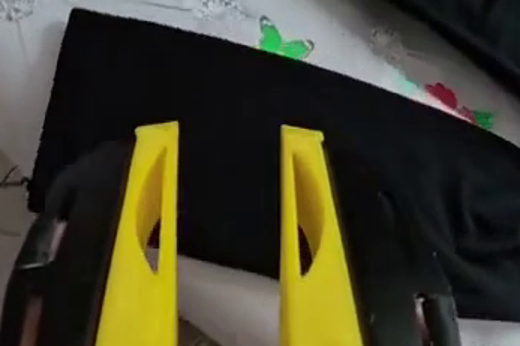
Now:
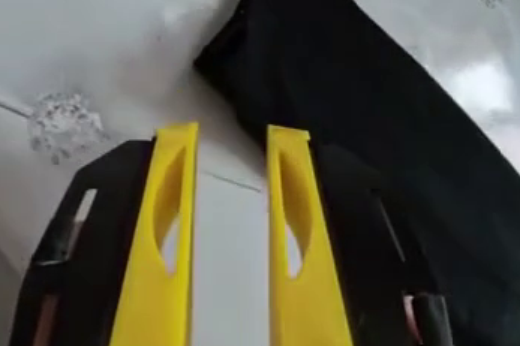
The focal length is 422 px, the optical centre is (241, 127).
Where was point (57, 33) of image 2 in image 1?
out of view
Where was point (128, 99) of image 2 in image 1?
out of view
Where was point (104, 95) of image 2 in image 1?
out of view
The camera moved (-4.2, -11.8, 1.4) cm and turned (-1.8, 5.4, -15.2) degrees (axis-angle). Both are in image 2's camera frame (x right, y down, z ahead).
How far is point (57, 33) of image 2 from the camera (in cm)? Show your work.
Match in image 1: out of view, so can't triangulate
Depth ≈ 18.4 cm
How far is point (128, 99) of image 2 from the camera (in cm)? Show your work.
Match in image 1: out of view, so can't triangulate
Depth ≈ 19.5 cm
